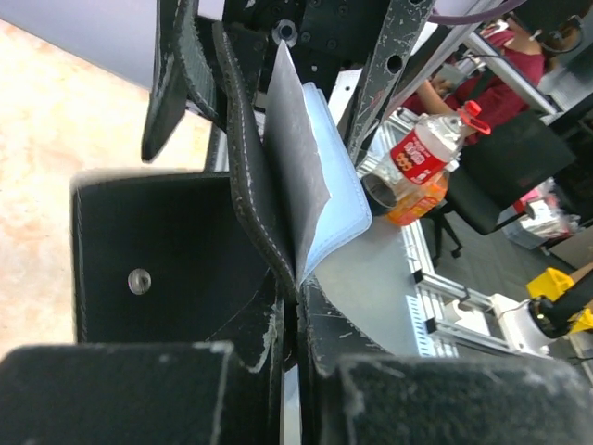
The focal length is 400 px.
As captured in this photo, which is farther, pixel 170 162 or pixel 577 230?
pixel 577 230

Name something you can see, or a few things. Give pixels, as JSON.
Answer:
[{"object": "black cover", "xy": [249, 176]}]

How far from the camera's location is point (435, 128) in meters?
0.819

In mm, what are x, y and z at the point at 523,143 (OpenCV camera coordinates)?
(1501, -523, 2643)

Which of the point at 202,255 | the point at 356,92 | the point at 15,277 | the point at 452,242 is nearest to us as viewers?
the point at 202,255

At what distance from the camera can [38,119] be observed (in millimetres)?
597

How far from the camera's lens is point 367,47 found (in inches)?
8.63

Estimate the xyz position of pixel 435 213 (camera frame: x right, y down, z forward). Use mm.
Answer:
(951, -61, 2761)

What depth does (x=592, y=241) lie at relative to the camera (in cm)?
406.6

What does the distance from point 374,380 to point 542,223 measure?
168.01 inches

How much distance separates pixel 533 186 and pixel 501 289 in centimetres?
86.7

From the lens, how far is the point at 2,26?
65.8 centimetres

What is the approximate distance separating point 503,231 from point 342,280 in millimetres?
3575

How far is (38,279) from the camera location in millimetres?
470

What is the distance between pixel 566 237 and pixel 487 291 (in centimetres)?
182.5

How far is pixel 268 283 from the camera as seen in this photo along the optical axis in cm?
12.2

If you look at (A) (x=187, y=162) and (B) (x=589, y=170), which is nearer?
(A) (x=187, y=162)

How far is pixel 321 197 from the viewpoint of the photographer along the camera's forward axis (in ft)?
0.324
